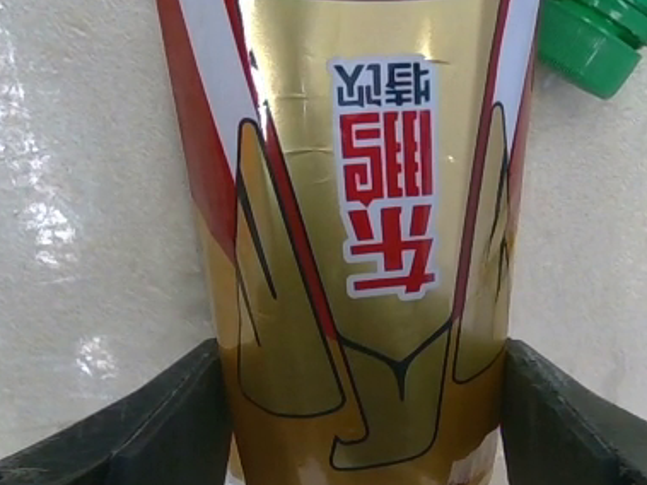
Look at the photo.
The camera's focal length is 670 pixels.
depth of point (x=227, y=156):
10.5 centimetres
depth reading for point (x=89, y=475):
7.6 centimetres
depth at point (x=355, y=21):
9.6 centimetres
